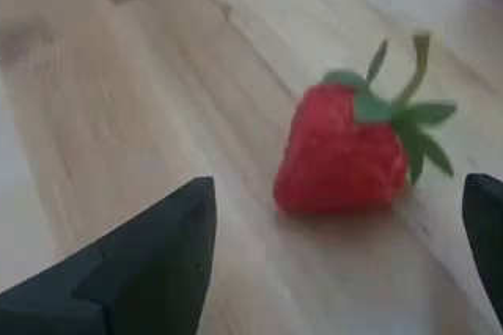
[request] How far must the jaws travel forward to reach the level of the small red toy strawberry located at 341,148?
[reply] Around 1.1 centimeters.
